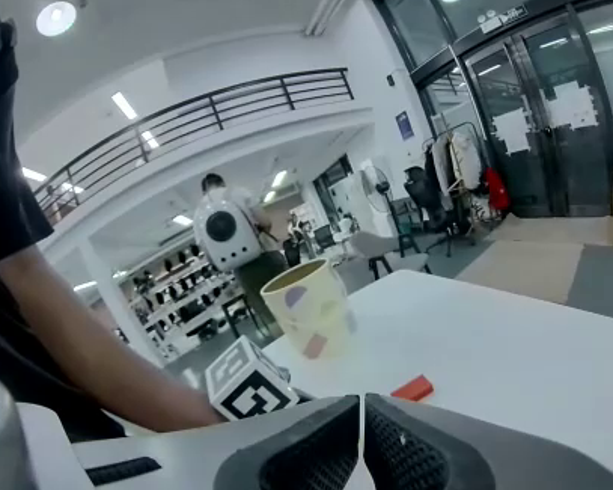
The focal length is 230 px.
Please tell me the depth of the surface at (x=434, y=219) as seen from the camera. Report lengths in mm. about 2425 mm
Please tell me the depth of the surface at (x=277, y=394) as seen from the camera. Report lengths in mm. about 204 mm
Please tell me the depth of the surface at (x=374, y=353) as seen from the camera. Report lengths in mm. about 412 mm
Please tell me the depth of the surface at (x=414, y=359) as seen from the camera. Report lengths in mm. about 338 mm
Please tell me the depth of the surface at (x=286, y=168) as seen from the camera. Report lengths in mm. about 5538 mm
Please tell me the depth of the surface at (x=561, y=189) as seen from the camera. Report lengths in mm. about 1735 mm
